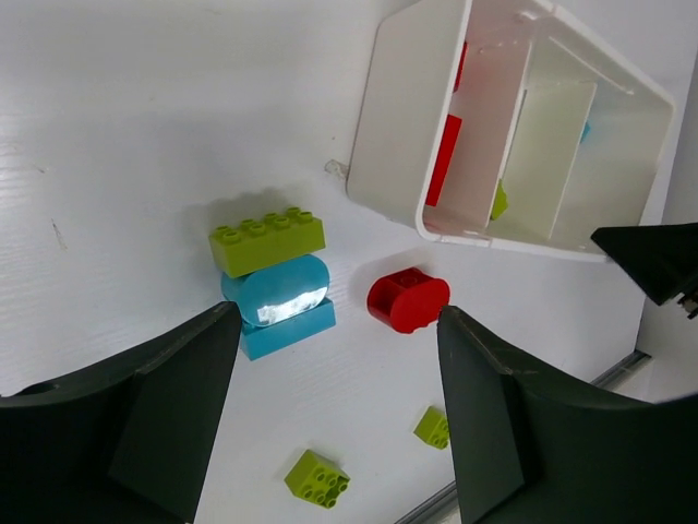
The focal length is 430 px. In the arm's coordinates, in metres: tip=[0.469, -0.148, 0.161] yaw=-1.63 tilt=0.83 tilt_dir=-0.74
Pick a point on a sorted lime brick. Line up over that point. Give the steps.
Sorted lime brick: at (253, 246)
Going straight down, the gripper lands at: (222, 248)
Offset right in the image ≈ 0.017 m
Offset up in the image ≈ 0.000 m
Image right, in the arm's axes = (cos(yaw), sin(yaw)) = (cos(-1.63), sin(-1.63)) = (-0.059, -0.998)
Image up, in the arm's axes = (-sin(yaw), cos(yaw)) = (0.998, -0.059)
Move = offset right × image right + offset up × image up = 0.017 × (-0.059, -0.998) + 0.000 × (0.998, -0.059) = (-0.001, -0.017) m
Target = tip + move = (0.469, -0.148) + (-0.001, -0.017) = (0.468, -0.165) m
Length of the move = √((-0.001)² + (-0.017)²) = 0.017 m
Lined up before moving (within 0.02 m)? 0.017 < 0.02, so yes
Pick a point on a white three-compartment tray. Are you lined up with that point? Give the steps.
White three-compartment tray: at (541, 76)
Going straight down, the gripper lands at: (222, 248)
Offset right in the image ≈ 0.254 m
Offset up in the image ≈ 0.109 m
Image right, in the arm's axes = (cos(yaw), sin(yaw)) = (cos(-1.63), sin(-1.63)) = (-0.059, -0.998)
Image up, in the arm's axes = (-sin(yaw), cos(yaw)) = (0.998, -0.059)
Move = offset right × image right + offset up × image up = 0.254 × (-0.059, -0.998) + 0.109 × (0.998, -0.059) = (0.094, -0.260) m
Target = tip + move = (0.469, -0.148) + (0.094, -0.260) = (0.563, -0.408) m
Length of the move = √(0.094² + (-0.260)²) = 0.276 m
Lined up (within 0.02 m)? 0.276 ≥ 0.02, so no
